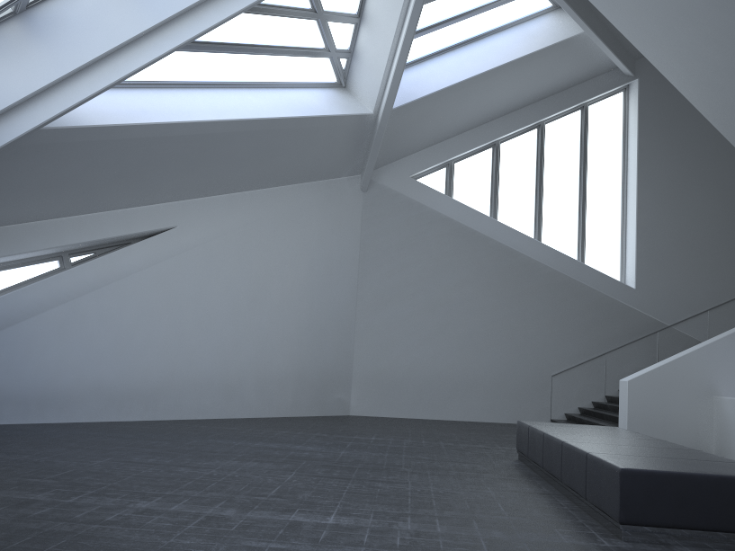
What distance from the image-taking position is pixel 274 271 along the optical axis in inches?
682

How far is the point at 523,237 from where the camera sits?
21009 millimetres

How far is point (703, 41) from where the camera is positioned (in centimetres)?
1242

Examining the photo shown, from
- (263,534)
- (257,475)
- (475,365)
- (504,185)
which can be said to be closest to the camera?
(263,534)

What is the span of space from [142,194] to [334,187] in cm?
581

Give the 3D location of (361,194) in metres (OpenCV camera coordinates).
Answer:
(-0.16, -2.04, 20.07)

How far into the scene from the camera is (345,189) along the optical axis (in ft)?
64.0

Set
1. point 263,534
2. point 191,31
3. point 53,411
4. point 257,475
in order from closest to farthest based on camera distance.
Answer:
point 263,534, point 257,475, point 191,31, point 53,411

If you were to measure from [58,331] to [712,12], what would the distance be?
11.0m

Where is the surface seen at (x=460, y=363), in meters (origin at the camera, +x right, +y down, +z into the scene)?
(2.33, 2.22, 20.29)

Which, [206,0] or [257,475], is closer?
[257,475]

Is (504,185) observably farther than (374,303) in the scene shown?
Yes

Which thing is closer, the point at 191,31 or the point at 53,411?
the point at 191,31

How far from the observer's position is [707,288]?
870 inches

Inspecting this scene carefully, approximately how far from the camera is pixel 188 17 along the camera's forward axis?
11857 millimetres

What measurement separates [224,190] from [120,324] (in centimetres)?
377

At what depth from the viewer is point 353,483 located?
27.9 feet

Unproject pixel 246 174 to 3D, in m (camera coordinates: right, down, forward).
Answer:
(-2.51, -2.08, 16.37)

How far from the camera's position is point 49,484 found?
23.6 ft

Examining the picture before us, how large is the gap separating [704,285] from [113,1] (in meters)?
17.3

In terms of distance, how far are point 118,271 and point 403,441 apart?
5.79m

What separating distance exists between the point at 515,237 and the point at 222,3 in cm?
1122

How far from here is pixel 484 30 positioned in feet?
64.7
